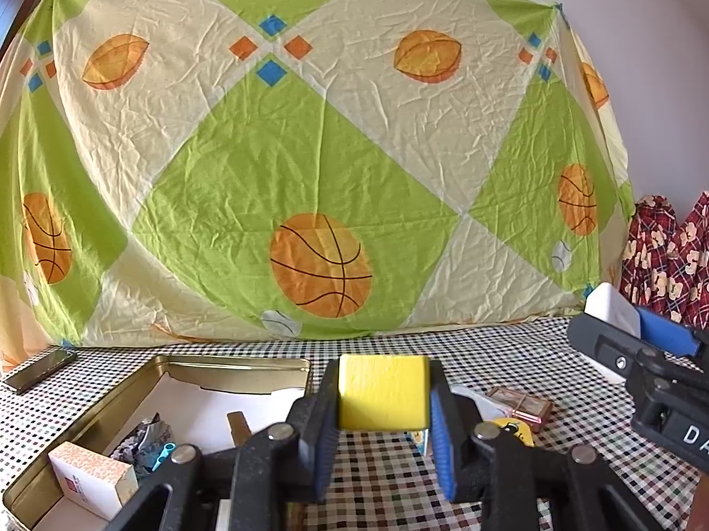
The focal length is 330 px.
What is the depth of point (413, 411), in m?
0.097
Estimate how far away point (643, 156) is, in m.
0.644
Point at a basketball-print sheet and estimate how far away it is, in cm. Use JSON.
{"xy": [225, 146], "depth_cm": 40.1}
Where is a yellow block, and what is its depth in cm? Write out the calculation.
Pixel: (382, 390)
Endpoints: (339, 392), (429, 394)
Span in the image = √((429 - 339)² + (394 - 392)²) = 90 px
True span ≈ 2.9 cm
Depth = focal length × true span / span in the image = 330 × 2.9 / 90 = 10.6 cm
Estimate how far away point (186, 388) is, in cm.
31.6
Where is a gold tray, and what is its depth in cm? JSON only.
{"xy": [187, 369], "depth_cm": 32.5}
